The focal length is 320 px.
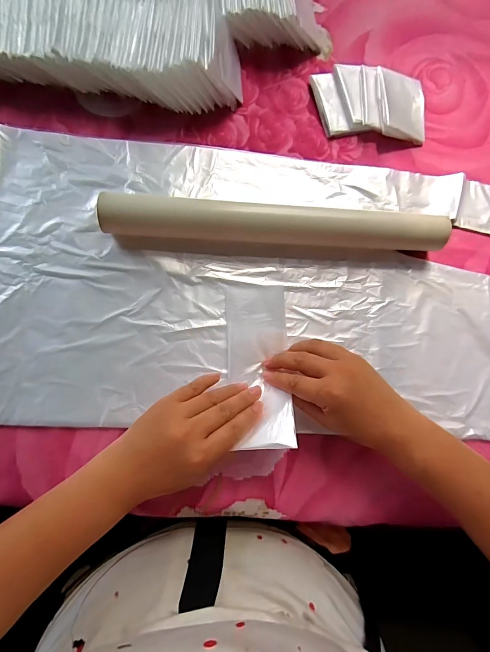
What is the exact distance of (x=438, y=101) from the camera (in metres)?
0.40

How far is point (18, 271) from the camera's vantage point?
31.7cm

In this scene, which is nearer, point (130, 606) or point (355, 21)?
point (130, 606)

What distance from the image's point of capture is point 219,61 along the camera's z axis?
0.34m

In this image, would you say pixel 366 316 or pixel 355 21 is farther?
pixel 355 21

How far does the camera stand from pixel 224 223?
1.126 feet

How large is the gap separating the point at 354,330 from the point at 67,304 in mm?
299

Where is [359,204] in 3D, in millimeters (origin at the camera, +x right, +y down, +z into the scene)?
(131, -139, 361)

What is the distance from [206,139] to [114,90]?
11.1cm

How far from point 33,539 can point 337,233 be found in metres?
0.38

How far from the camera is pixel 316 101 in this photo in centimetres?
37.8

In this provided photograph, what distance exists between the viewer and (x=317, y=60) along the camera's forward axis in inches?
15.44

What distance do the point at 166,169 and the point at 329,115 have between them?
0.20 m

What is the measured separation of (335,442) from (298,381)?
0.294 feet

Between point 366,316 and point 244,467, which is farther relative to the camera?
point 366,316

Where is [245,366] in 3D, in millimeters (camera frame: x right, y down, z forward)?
(0, 41, 322)

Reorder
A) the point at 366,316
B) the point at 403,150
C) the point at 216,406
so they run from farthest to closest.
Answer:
the point at 403,150 → the point at 366,316 → the point at 216,406

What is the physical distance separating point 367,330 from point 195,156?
0.27m

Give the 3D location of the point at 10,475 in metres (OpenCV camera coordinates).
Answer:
(-0.215, 0.138, 0.290)

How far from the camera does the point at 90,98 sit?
35.7 centimetres

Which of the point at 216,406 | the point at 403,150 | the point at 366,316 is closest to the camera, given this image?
the point at 216,406

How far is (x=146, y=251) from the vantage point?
0.33m

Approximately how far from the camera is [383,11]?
41.1 centimetres
